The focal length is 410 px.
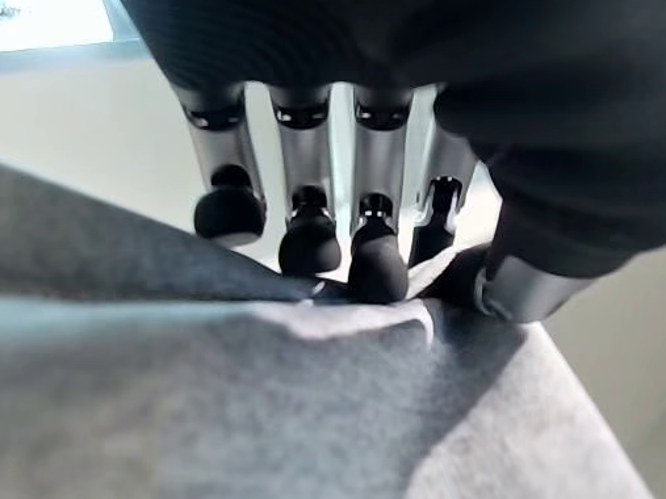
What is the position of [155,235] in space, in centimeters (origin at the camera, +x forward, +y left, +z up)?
(9.3, 3.8, 0.3)

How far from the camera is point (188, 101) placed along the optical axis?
106 millimetres

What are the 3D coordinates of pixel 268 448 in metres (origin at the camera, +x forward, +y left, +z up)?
(0.066, 0.011, -0.033)

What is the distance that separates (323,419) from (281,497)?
0.01m

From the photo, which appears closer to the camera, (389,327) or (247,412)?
(247,412)

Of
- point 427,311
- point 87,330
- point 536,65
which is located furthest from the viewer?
point 427,311

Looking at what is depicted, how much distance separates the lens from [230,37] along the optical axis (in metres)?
0.08

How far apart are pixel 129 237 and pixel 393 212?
0.08m

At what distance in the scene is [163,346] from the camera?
0.07 m

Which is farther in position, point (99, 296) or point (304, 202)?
point (304, 202)

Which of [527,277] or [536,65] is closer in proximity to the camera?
[536,65]

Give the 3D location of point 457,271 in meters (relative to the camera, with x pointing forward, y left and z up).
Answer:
(0.111, -0.034, -0.006)

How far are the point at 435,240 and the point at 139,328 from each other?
0.308ft

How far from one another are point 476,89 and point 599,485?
7.7 cm

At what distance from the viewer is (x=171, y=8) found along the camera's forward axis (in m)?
0.07

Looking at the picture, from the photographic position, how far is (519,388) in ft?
0.29

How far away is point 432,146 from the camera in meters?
0.12

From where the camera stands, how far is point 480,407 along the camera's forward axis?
3.27 inches

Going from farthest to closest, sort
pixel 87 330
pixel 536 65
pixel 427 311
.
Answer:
pixel 427 311 → pixel 87 330 → pixel 536 65

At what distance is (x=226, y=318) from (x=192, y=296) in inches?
0.62

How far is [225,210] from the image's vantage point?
0.12m

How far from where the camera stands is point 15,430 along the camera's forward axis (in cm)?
5.7

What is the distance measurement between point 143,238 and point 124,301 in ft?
0.05
